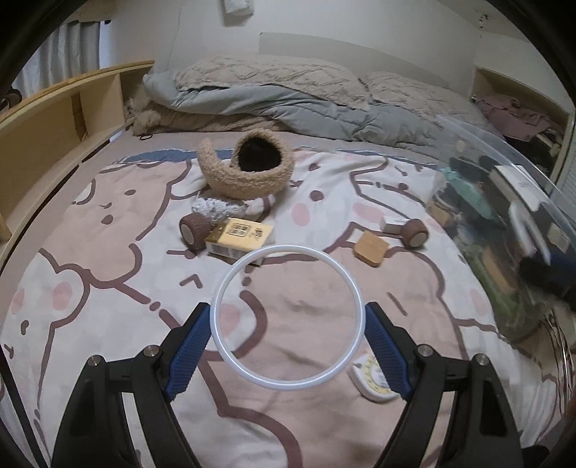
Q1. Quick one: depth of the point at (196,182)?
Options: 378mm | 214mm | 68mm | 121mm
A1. 378mm

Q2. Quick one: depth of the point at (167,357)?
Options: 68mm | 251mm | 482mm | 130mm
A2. 68mm

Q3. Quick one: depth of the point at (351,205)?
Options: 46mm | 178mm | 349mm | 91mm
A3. 349mm

